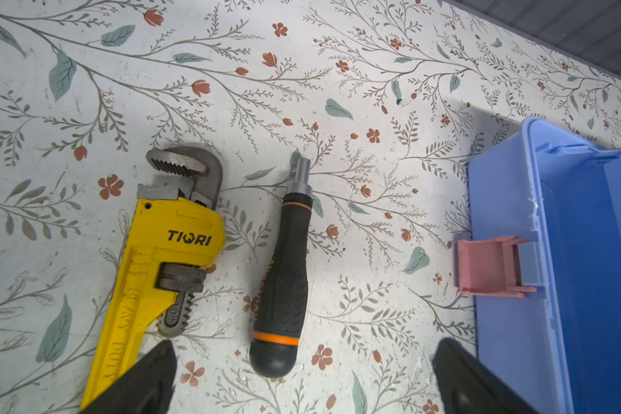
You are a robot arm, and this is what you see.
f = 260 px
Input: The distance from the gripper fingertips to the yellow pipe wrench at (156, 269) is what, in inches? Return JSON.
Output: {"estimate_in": 4.7}
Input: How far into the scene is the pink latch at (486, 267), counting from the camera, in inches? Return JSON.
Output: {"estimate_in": 9.5}
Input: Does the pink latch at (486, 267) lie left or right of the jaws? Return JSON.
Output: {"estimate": "right"}
